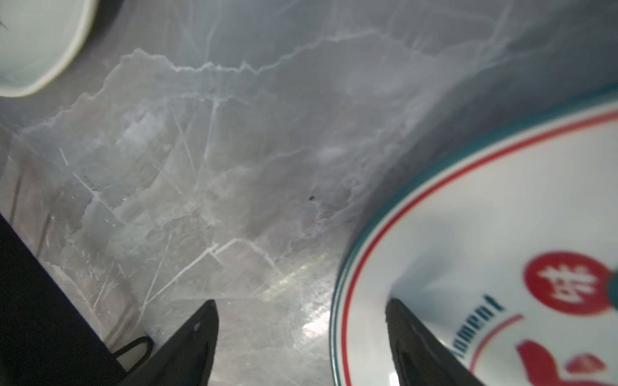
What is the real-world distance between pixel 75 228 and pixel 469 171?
9.73 inches

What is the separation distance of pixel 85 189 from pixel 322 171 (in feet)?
0.549

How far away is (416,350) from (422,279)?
0.025 metres

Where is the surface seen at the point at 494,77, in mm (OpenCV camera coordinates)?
(63, -34, 71)

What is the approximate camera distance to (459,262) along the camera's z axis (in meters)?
0.081

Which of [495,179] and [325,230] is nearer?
[495,179]

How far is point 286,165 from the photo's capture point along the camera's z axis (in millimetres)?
100

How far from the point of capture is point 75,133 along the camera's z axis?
140mm

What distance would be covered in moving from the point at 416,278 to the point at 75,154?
0.698 ft

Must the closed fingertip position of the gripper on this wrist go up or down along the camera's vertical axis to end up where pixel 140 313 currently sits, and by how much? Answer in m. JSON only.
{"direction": "down", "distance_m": 0.038}

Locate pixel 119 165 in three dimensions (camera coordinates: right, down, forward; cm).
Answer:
(-11.2, -1.2, 13.3)

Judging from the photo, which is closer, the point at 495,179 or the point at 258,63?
the point at 495,179

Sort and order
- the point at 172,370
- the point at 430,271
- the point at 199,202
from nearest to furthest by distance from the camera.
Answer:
the point at 172,370
the point at 430,271
the point at 199,202

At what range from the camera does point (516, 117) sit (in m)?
0.071

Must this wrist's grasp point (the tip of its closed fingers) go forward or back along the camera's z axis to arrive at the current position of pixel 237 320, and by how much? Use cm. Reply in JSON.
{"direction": "forward", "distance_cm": 3.7}

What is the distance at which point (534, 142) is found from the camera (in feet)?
0.214

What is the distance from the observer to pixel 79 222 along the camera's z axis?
16.0 centimetres

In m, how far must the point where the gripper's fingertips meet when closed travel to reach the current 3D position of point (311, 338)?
0.036

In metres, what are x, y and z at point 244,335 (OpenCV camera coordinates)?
(-0.035, 0.085, 0.133)

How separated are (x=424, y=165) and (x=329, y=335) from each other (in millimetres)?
91

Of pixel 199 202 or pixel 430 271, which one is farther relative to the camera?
pixel 199 202

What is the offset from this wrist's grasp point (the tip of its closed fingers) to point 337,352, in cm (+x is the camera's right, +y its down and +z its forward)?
(1.9, 2.6, 1.3)

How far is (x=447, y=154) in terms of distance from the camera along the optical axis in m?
0.079

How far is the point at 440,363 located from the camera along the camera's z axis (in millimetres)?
61

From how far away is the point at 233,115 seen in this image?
10.2cm

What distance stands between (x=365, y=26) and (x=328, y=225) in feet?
0.245

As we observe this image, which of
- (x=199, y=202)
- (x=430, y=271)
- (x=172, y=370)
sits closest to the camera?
(x=172, y=370)
